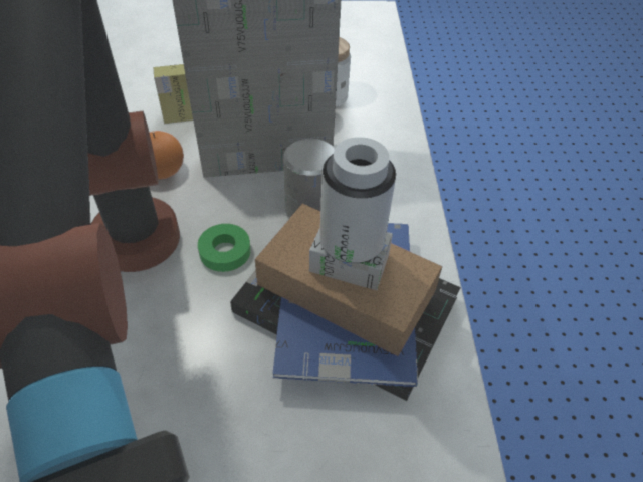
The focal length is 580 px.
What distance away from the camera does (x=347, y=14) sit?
1.24 meters

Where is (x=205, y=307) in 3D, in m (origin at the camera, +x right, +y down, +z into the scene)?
(-0.150, 0.086, 0.747)

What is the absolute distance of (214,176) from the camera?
90.4cm

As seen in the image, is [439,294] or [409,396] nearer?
[409,396]

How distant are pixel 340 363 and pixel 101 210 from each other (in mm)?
353

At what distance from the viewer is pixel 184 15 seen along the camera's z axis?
700 mm

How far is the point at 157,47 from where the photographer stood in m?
1.14

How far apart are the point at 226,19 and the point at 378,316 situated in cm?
40.5

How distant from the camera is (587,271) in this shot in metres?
1.64

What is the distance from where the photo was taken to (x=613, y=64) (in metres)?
2.33

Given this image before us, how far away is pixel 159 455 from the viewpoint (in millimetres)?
360

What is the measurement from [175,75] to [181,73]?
10 mm

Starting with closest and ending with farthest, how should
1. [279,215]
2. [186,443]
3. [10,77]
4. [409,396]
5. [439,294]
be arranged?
[10,77]
[186,443]
[409,396]
[439,294]
[279,215]

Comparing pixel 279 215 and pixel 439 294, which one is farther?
pixel 279 215

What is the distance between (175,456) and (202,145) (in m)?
0.57

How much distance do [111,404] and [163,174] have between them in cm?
54.7

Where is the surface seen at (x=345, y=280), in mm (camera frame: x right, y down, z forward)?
(27, 46, 670)

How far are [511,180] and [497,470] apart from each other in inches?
54.80

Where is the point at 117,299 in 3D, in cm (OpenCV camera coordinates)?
(-15.1, 4.3, 42.8)

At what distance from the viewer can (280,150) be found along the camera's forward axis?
34.78 inches

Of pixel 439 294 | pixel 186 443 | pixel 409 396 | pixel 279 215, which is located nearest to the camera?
pixel 186 443

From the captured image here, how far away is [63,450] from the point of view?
341 mm
